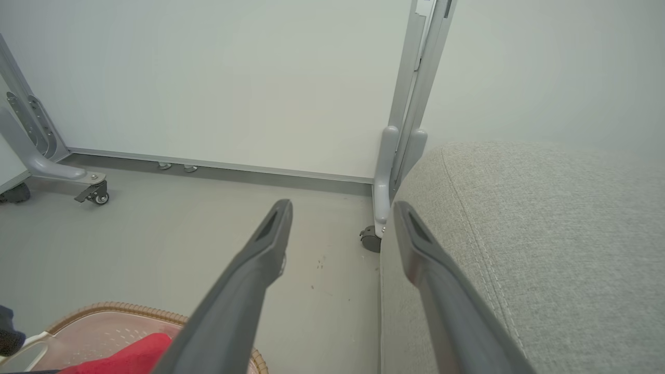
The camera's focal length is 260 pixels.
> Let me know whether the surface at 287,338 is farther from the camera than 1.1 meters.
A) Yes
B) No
B)
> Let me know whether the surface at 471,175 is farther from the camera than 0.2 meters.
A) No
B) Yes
B)
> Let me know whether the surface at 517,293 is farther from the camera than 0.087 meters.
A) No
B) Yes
B)
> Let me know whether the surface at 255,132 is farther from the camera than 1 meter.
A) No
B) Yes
A)
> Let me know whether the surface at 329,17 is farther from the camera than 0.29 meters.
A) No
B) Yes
B)
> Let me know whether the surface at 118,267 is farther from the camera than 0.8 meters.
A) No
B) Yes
A)
